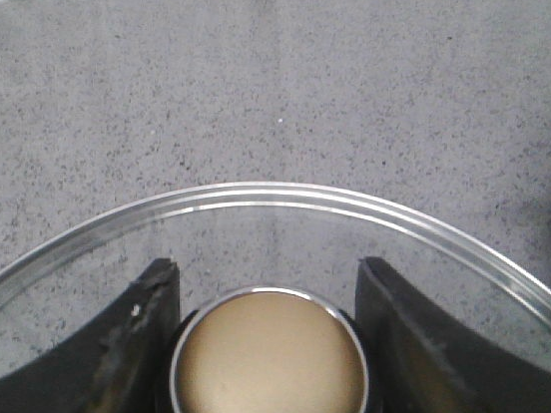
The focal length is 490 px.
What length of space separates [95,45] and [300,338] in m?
0.327

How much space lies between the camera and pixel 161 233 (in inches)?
8.66

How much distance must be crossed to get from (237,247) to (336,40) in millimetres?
221

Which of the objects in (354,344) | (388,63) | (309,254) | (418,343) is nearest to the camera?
(418,343)

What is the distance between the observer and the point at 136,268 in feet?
0.674

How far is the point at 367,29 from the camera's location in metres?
0.385

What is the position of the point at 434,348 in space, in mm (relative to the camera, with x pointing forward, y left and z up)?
(77, -24, -22)

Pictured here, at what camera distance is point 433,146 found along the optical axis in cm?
27.2

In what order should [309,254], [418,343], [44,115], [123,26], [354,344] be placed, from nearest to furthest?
[418,343] → [354,344] → [309,254] → [44,115] → [123,26]

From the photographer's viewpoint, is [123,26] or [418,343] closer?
[418,343]

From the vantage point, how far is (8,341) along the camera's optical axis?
180 millimetres

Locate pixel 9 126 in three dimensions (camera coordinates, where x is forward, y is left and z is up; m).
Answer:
(0.280, 0.153, 0.046)

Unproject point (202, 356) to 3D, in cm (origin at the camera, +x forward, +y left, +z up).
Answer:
(9.8, 1.4, -2.9)

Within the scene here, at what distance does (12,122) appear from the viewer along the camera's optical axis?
0.284m

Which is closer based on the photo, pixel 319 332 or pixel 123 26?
pixel 319 332

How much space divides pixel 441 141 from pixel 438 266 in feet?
0.308

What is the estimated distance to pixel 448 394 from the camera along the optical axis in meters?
0.072

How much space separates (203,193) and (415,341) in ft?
0.562

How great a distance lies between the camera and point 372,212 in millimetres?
232

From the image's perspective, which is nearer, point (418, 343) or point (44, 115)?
point (418, 343)

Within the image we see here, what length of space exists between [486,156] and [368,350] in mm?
198

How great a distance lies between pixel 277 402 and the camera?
91mm

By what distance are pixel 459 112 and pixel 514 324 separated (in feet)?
0.493
